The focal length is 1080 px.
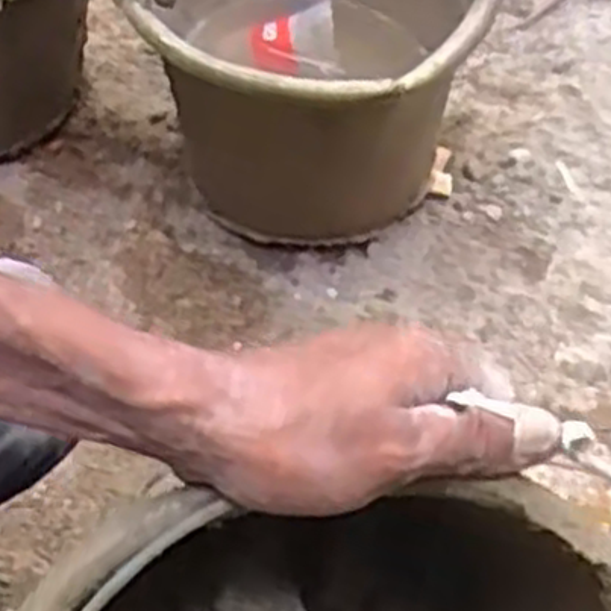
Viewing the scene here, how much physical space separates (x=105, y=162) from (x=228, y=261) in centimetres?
15.8

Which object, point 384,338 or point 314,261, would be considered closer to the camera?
point 384,338

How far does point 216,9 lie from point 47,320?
0.619m

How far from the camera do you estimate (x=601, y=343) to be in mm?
859

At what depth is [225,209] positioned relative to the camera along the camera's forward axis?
89.0cm

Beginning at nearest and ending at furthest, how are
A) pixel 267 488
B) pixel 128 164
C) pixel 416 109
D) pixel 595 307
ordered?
pixel 267 488 < pixel 416 109 < pixel 595 307 < pixel 128 164

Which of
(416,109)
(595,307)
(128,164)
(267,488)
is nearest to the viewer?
(267,488)

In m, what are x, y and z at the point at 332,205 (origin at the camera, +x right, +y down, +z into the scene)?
(0.020, -0.077, 0.836)

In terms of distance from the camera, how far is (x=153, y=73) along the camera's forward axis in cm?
103.0

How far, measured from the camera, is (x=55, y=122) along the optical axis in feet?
3.175

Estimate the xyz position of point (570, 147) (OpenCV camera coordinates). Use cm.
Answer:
(23.2, -13.9, 97.4)

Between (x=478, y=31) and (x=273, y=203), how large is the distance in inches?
8.19

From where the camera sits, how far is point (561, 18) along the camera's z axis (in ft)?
3.608

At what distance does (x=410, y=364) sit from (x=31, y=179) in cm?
61.8

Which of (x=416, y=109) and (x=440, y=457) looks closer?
(x=440, y=457)

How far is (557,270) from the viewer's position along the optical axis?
885mm

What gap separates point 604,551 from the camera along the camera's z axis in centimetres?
41.8

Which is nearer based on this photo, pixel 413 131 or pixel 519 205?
pixel 413 131

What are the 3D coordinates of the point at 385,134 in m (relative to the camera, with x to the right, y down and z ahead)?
(0.054, -0.116, 0.740)

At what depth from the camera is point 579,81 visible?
1.056 meters

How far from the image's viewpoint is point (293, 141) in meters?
0.781

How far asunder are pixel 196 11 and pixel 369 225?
0.252 m
